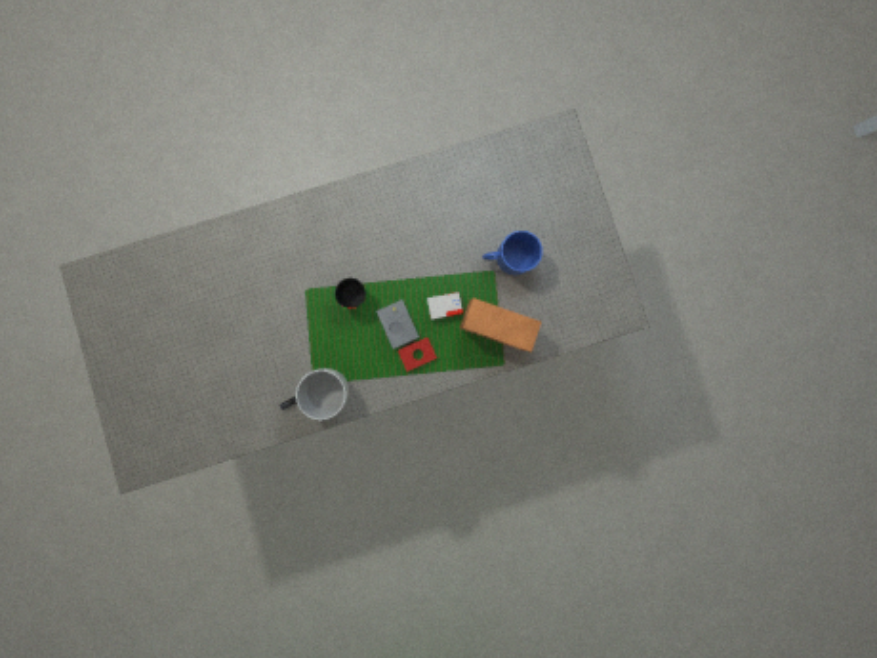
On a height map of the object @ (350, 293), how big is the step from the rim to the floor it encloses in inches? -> 2.3 inches
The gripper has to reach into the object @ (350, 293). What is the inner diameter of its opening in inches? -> 2.4 inches
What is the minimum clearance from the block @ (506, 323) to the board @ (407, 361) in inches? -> 2.8 inches
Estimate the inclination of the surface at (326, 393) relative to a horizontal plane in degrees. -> 0 deg
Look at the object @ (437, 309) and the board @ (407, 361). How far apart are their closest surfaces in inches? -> 1.5 inches
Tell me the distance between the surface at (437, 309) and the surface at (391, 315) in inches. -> 3.9 inches
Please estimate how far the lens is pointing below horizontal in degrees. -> 88 deg
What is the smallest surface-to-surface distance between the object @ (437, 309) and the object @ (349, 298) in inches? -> 5.1 inches
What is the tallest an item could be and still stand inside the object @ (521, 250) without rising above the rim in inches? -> 3.1 inches
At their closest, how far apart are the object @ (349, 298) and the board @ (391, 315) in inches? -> 1.3 inches
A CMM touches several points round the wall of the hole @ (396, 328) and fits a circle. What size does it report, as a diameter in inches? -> 1.2 inches
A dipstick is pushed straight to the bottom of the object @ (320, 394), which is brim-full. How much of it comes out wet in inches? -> 3.1 inches
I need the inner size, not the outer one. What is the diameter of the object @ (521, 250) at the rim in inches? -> 3.1 inches
